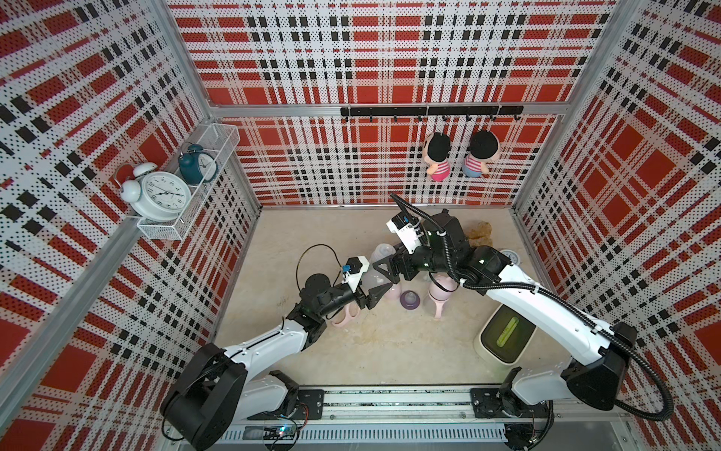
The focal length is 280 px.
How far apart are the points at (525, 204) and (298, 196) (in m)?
1.019
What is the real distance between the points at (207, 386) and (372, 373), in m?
0.463
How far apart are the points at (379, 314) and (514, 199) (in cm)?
81.7
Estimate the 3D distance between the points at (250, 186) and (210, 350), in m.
0.864
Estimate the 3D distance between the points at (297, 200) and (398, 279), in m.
0.808
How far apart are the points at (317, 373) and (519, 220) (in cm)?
104.9
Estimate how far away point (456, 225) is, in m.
0.526
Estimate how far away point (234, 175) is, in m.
1.091
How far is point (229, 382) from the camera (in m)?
0.419
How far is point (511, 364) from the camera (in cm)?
75.7
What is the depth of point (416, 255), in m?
0.613
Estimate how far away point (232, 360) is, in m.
0.455
